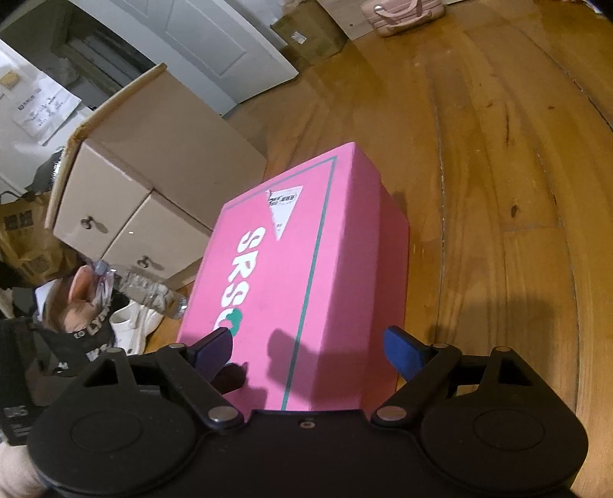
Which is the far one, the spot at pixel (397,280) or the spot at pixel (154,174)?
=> the spot at pixel (154,174)
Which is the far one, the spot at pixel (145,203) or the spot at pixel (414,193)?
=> the spot at pixel (145,203)
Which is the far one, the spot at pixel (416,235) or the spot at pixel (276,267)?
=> the spot at pixel (416,235)
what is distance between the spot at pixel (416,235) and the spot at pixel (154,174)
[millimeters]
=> approx. 404 mm
